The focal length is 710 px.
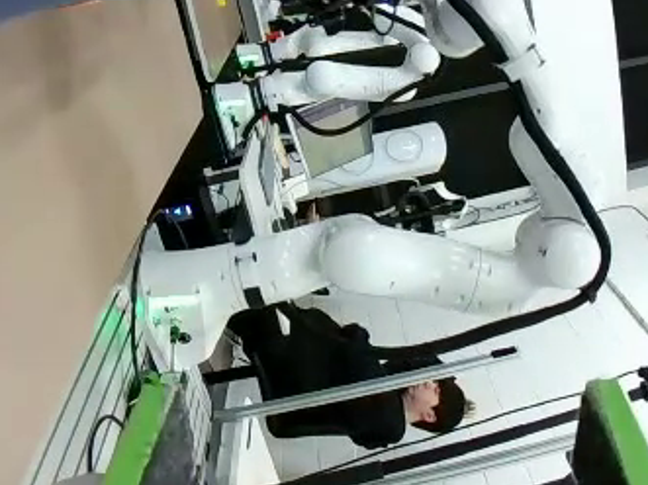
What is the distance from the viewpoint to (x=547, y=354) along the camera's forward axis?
9.776 ft

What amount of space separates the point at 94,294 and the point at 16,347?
14.8 centimetres

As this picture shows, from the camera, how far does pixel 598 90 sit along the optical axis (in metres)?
3.58

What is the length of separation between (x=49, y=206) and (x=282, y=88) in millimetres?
1665

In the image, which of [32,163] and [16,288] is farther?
[32,163]

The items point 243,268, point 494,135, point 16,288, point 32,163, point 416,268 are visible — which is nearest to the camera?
point 16,288

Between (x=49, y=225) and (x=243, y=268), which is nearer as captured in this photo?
(x=49, y=225)

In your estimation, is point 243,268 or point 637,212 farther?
point 637,212

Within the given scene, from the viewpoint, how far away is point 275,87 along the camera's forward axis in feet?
6.90

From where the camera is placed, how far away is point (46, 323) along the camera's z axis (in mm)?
452

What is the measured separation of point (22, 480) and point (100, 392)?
0.48 meters

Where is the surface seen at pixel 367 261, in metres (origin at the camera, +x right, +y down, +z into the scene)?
(0.060, 0.027, 0.998)

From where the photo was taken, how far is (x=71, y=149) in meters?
0.56

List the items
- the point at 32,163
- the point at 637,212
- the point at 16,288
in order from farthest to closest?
the point at 637,212 > the point at 32,163 > the point at 16,288

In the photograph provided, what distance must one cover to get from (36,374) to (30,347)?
1.8 centimetres

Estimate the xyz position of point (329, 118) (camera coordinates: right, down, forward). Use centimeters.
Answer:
(1.7, -39.4, 223.3)

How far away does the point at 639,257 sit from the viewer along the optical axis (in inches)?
128.80

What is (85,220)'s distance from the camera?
558mm

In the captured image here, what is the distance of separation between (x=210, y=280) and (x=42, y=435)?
0.67 metres

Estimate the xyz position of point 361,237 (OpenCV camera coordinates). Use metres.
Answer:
(0.053, -0.007, 1.006)

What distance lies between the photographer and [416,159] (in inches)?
148.48

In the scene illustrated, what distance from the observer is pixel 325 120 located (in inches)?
87.76

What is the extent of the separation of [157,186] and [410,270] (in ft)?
1.24
